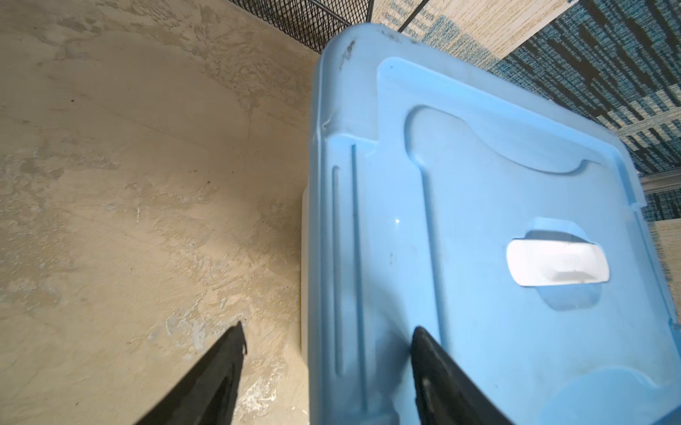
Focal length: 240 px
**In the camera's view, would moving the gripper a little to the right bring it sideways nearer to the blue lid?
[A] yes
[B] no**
[A]

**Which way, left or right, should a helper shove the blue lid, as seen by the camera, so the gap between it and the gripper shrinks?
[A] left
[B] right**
[A]

